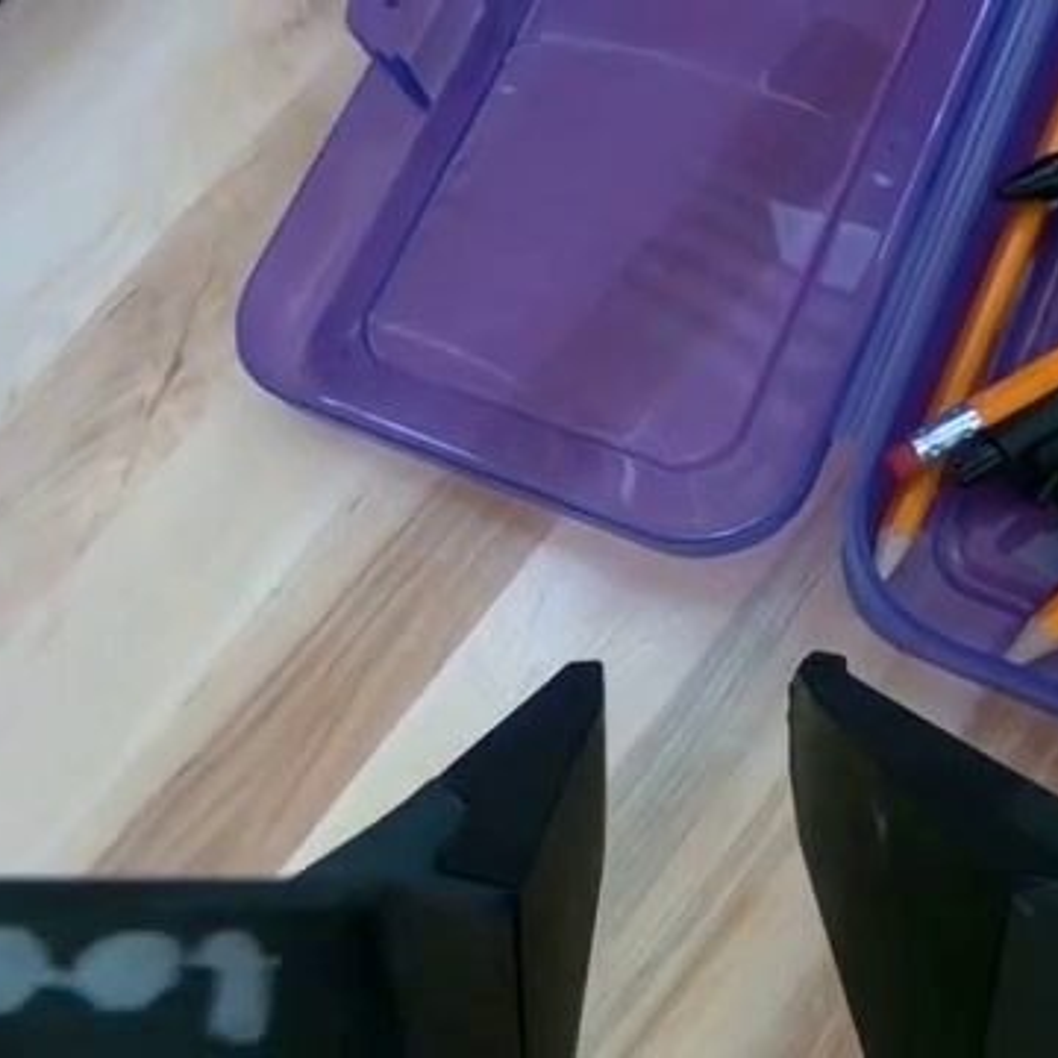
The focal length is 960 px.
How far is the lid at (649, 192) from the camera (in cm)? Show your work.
Physical span ≈ 14.9 cm
Edges: (358, 85), (932, 297)
Apparent span = √((932 − 358)² + (297 − 85)²) = 612 px
Depth = focal length × physical span / apparent span = 960 × 14.9 / 612 = 23.4 cm
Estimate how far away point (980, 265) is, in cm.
21.0
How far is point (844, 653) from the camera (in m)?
0.204
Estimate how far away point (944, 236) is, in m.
0.202
